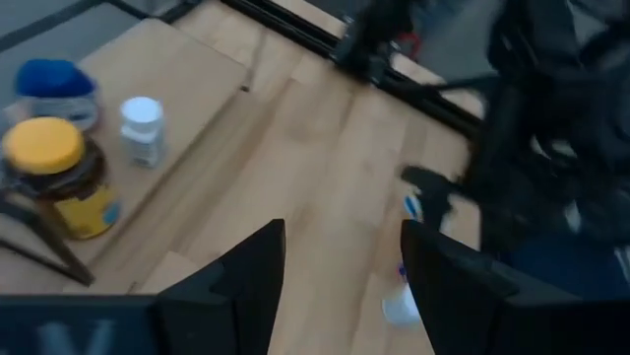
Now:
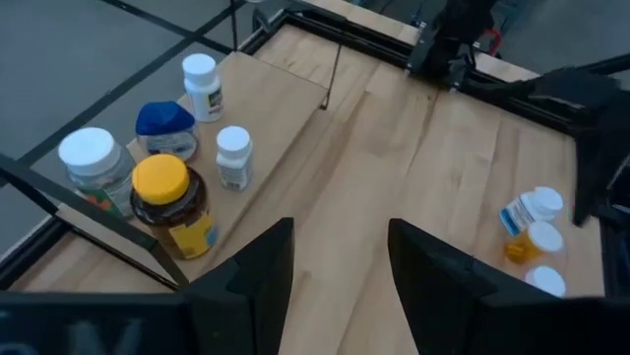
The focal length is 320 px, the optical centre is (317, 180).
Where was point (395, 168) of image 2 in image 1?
[314, 154]
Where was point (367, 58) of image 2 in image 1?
[293, 45]
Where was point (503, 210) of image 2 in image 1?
[406, 197]
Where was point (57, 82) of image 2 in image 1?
out of view
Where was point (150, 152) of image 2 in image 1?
[35, 116]
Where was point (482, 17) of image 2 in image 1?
[403, 19]
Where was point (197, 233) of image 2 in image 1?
[92, 209]
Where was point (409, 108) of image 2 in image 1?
[330, 99]
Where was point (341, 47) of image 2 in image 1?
[267, 30]
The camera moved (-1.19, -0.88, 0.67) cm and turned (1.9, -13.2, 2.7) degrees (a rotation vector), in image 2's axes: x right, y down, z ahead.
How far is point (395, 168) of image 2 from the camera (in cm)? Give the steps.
Match in image 1: (314, 154)
Lens distortion: small
With the camera's turn undone = (314, 154) rotated by (-1.9, 13.2, -2.7) degrees = (388, 163)
Shift in x = 388 − 395 = -7 px, too small to triangulate
Depth by eye ≈ 55.9 cm
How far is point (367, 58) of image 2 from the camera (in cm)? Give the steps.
Match in image 1: (293, 45)
Lens distortion: small
With the camera's turn undone = (293, 45) rotated by (-1.9, 13.2, -2.7) degrees = (361, 56)
Shift in x = 361 − 367 = -6 px, too small to triangulate
Depth by eye ≈ 73.1 cm
